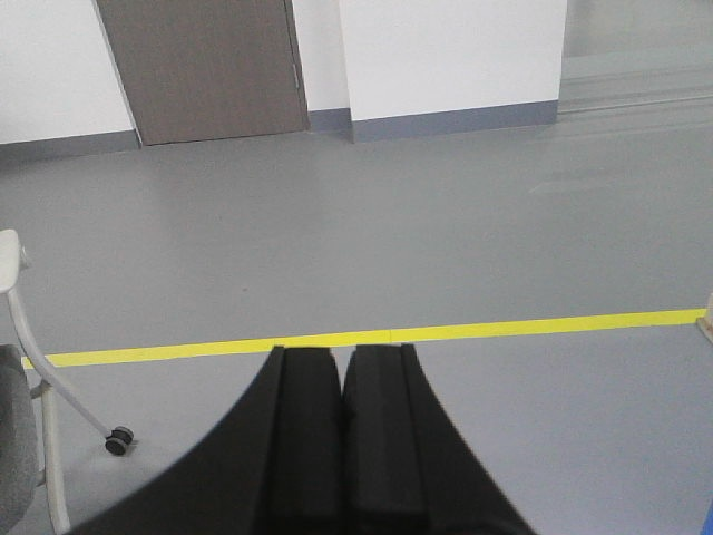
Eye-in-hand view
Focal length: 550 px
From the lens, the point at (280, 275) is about 1.80 m away.
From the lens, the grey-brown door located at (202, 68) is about 2.84 m away.
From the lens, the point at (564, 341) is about 1.38 m away.
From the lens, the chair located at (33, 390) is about 0.92 m away.
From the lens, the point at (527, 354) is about 1.35 m away.
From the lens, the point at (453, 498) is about 0.08 m away.
